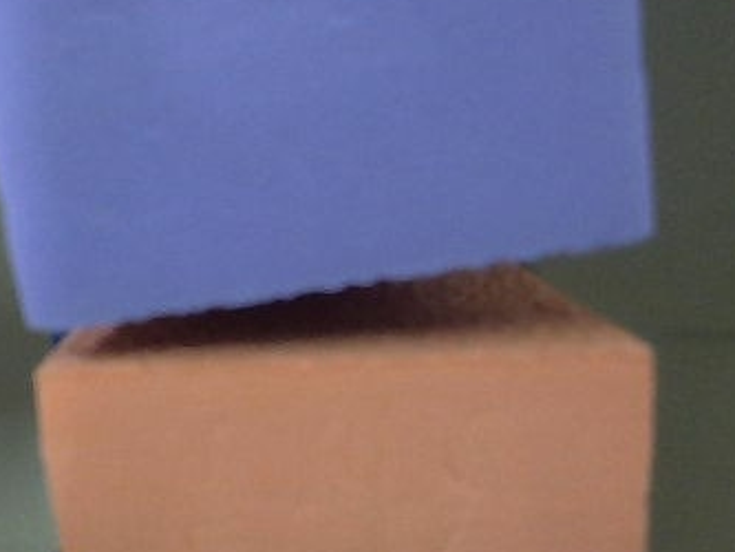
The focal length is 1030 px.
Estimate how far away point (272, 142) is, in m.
0.091
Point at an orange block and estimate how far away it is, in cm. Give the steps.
Location: (352, 515)
Edges: (60, 533), (645, 533)
Apparent span = 645 - 60 = 585 px
Actual span ~ 5.6 cm
Depth = focal length * actual span / apparent span = 1030 * 5.6 / 585 = 9.9 cm
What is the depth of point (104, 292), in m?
0.095
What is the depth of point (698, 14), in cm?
15.0
